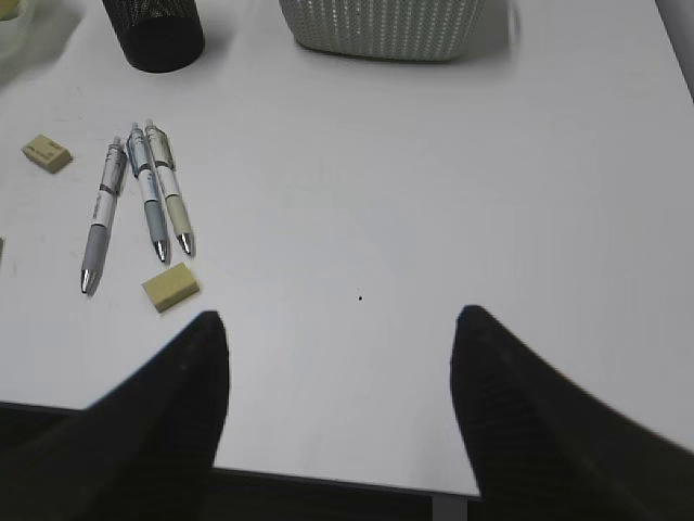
As viewed by the camera, the gripper fingers sit, relative to the basket at (388, 29), on the left.
from the camera's view, the basket at (388, 29) is, relative to the pen holder at (159, 35), on the right.
The vertical direction in the image that takes the gripper toward the basket at (388, 29) is up.
